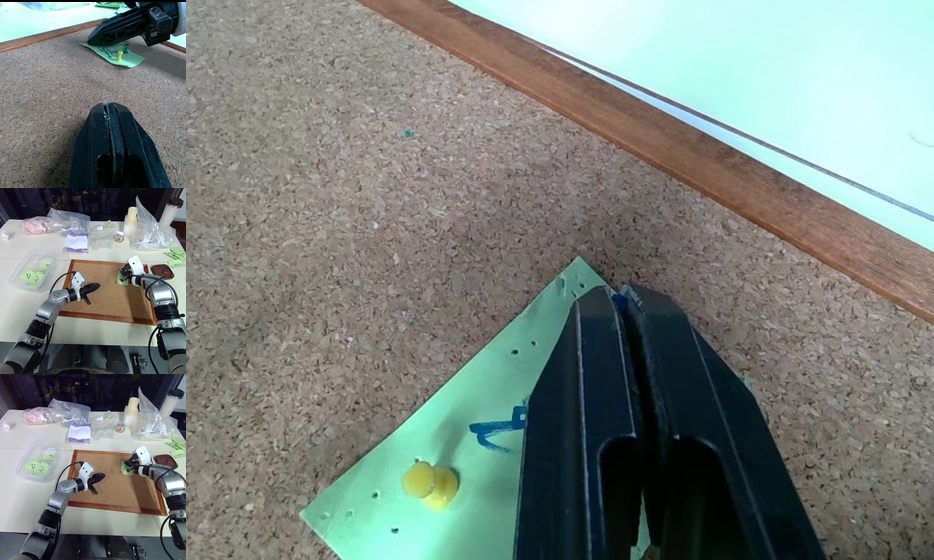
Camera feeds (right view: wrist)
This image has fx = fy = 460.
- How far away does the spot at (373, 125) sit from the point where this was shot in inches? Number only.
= 5.8
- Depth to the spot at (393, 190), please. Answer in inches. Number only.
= 5.3
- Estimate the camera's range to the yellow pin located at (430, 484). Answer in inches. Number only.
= 3.6
